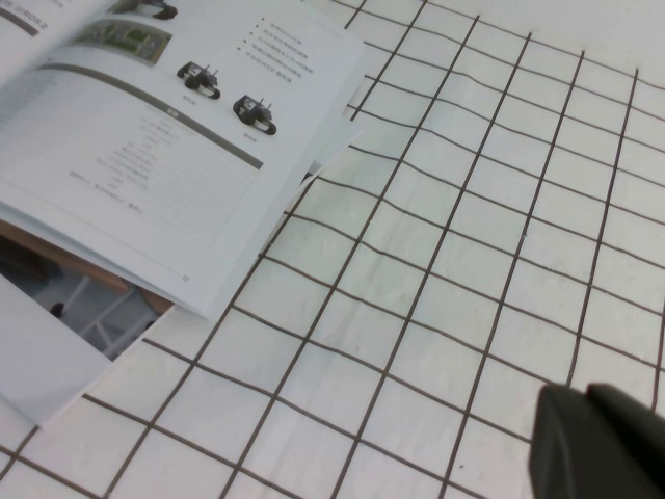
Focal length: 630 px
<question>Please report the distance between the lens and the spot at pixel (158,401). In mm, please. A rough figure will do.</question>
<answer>323</answer>
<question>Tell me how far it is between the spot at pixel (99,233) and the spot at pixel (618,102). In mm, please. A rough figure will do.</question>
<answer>413</answer>
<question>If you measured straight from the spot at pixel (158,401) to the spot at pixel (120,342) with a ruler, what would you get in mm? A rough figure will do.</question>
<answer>39</answer>
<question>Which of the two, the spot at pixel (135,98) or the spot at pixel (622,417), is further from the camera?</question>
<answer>spot at pixel (135,98)</answer>
